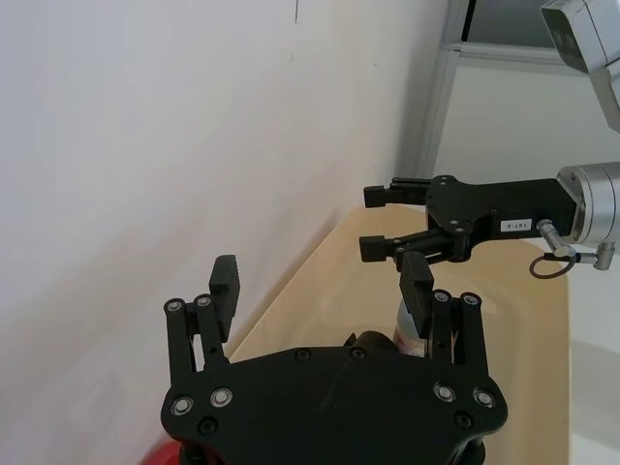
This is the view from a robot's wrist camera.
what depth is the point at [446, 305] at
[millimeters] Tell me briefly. The depth is 145 mm.
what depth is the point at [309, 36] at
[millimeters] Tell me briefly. The depth is 305 mm.
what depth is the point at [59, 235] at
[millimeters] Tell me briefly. The depth is 163 mm.
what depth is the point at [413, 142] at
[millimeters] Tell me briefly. The depth is 856 mm.
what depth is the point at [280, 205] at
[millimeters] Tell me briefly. The depth is 343 mm.
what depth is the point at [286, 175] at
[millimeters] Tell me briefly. The depth is 338 mm.
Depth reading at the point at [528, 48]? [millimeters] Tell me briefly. 773 mm or so.
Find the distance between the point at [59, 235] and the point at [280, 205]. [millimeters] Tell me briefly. 199 mm
